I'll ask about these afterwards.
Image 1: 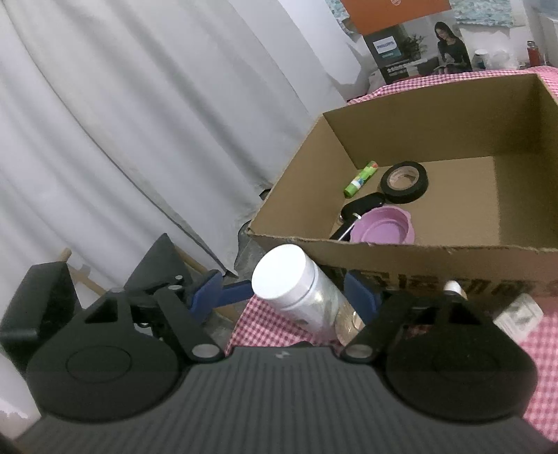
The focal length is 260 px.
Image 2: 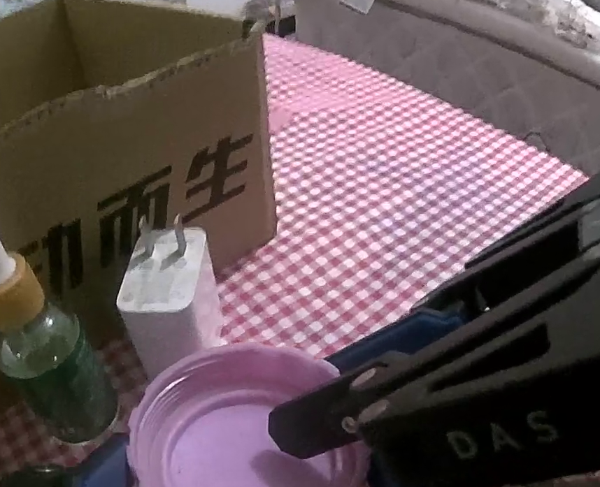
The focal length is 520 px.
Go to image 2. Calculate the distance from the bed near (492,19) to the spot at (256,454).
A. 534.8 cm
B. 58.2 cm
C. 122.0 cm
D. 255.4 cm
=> B. 58.2 cm
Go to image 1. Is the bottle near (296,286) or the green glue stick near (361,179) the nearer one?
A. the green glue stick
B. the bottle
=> B. the bottle
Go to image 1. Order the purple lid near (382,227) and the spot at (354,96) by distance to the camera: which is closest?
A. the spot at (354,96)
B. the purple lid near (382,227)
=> B. the purple lid near (382,227)
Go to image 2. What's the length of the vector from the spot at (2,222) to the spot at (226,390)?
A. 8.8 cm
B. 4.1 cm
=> A. 8.8 cm
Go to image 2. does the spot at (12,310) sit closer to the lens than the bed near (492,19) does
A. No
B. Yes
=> B. Yes
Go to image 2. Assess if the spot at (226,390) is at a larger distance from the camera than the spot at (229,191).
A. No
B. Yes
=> A. No
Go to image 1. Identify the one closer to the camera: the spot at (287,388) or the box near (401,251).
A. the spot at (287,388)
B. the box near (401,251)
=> A. the spot at (287,388)
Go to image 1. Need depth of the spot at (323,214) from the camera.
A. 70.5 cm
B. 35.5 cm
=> B. 35.5 cm
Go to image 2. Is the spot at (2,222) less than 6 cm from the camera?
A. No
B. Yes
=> A. No
